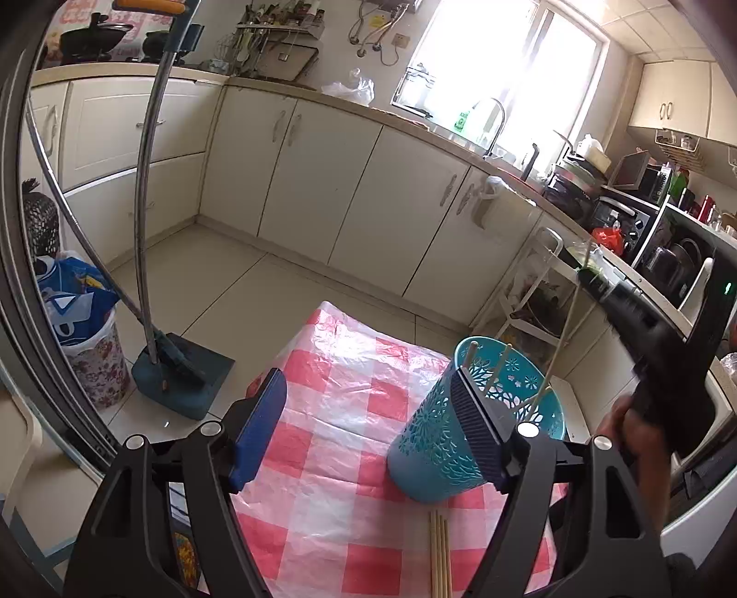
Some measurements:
Q: Along the viewing direction, how far away is the teal cut-out utensil holder at (441,441) in centimeters? Number only.
A: 20.5
Q: Please compute the straight-line distance between the teal cut-out utensil holder at (441,441) and pixel (206,194). I need it in centimeters. Number only.
A: 143.9
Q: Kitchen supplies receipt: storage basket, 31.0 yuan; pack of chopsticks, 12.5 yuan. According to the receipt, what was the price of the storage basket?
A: The storage basket cost 31.0 yuan.
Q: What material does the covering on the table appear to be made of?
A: The covering appears to be made of thin plastic.
Q: pixel (442,250) further than 90 centimeters from cam
Yes or no?
A: yes
Q: Is the red-checked tablecloth at (341,414) more than 20 centimeters from where the picture was taken? Yes or no?
A: yes
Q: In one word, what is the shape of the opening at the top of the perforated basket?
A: Round
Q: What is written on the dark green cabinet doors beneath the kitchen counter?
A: The cabinet doors are white, with no visible writing.
